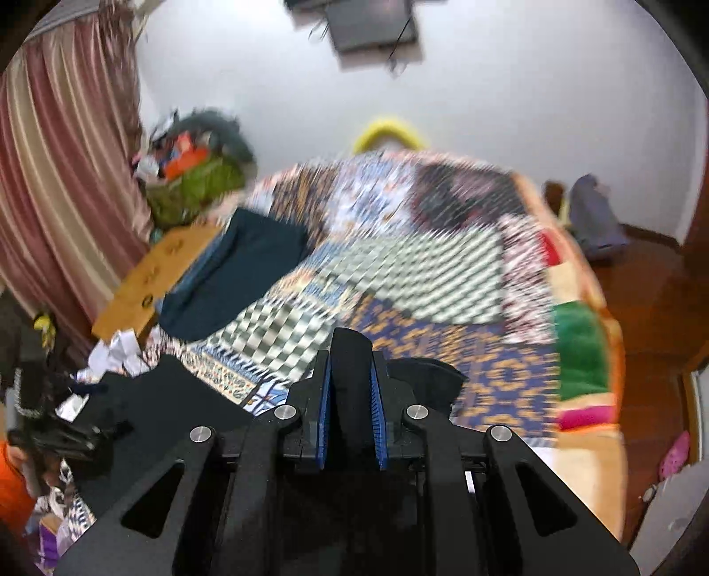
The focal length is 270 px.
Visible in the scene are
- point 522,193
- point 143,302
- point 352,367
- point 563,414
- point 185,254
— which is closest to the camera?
point 352,367

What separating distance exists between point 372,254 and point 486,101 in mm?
1142

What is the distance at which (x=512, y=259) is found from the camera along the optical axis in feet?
1.212

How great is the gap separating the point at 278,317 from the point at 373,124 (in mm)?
1265

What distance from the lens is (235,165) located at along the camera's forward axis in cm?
155.2

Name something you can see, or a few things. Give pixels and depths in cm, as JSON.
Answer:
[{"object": "patchwork quilt", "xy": [443, 284], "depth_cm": 40.5}]

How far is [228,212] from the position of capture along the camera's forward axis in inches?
37.26

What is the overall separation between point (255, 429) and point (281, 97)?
5.338 ft

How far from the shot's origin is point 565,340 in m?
0.251

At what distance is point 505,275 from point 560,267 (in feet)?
0.307

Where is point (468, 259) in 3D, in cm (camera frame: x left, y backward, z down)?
(-19.8, -41.5, -5.7)

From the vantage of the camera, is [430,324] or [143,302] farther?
[143,302]

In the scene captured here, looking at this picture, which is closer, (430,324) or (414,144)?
(430,324)

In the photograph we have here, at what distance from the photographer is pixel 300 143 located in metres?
1.403

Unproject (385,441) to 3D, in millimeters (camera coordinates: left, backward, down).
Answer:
(-11, -70, 42)

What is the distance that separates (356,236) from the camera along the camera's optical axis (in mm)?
542

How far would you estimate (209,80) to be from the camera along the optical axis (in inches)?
45.54

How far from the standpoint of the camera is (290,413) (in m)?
0.078
